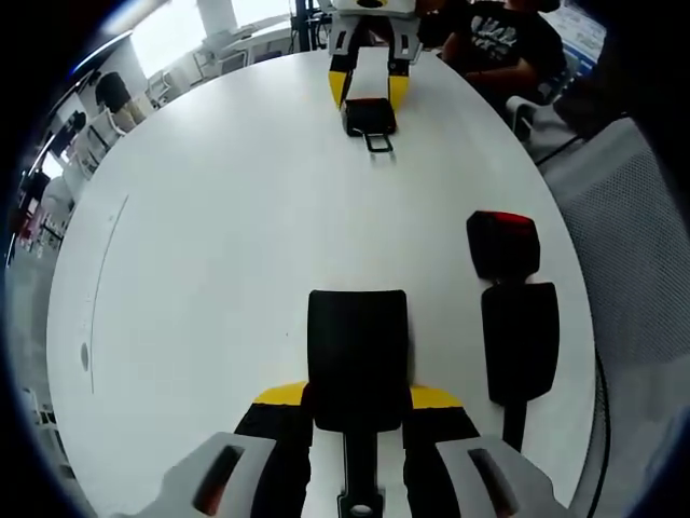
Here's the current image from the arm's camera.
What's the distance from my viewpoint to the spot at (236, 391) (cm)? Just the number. 12.6
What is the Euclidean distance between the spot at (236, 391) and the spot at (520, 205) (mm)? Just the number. 281
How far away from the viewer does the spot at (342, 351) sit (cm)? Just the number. 10.0
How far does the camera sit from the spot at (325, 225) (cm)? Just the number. 16.4
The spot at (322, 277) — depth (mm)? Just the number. 151
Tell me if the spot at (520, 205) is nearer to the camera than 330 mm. yes
